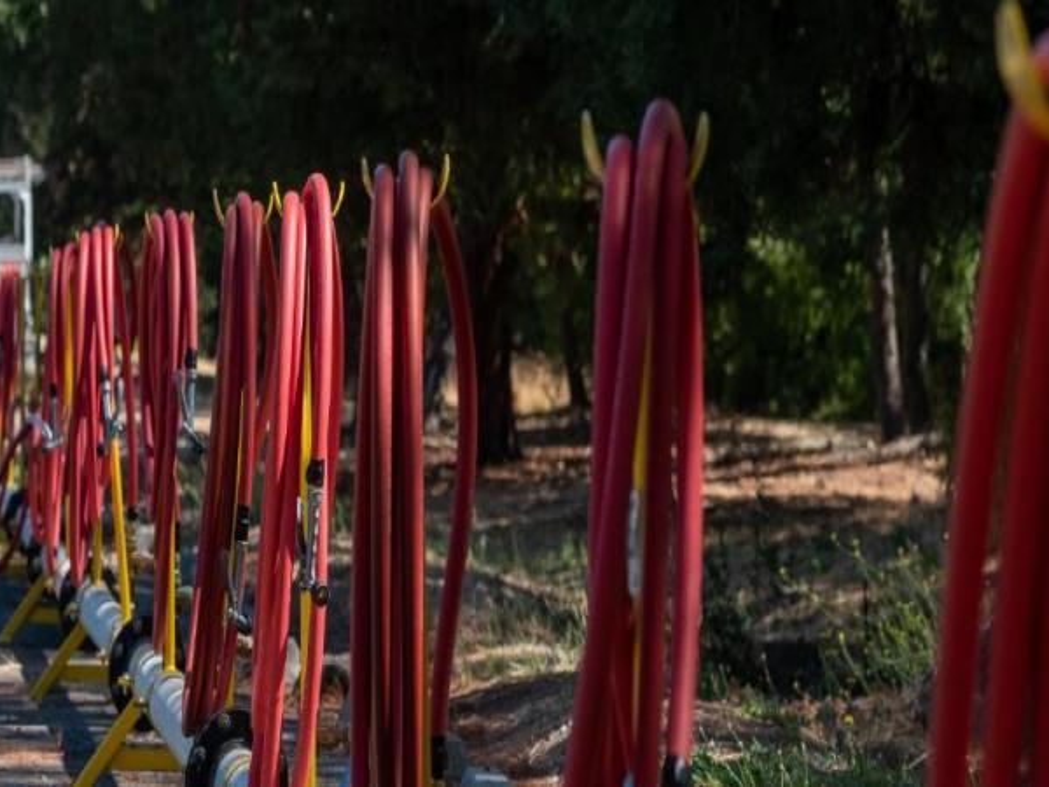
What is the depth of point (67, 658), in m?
16.385
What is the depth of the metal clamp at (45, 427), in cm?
1846.4
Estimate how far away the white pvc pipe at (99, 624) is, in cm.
1522.5
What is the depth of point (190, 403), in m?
13.283
